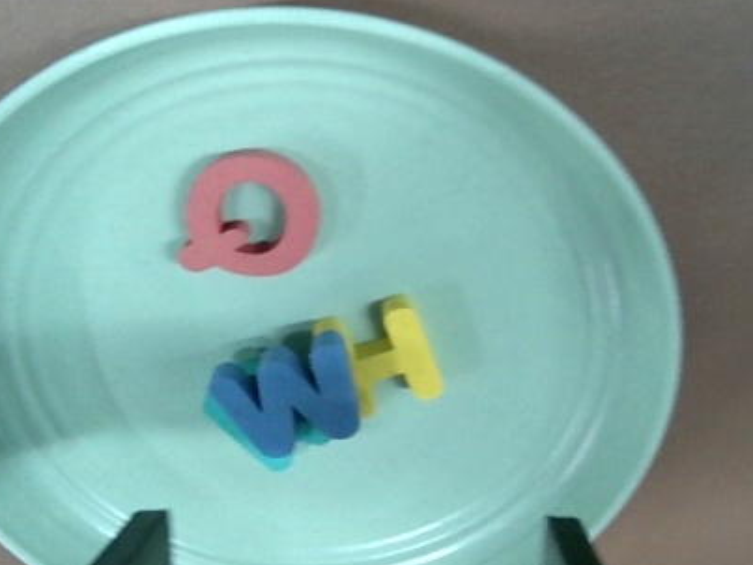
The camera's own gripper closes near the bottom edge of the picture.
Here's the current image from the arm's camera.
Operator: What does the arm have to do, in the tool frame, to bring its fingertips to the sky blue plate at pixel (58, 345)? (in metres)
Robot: left by 0.086 m, then up by 0.042 m, then forward by 0.041 m
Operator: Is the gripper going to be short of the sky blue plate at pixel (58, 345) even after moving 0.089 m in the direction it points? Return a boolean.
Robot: false
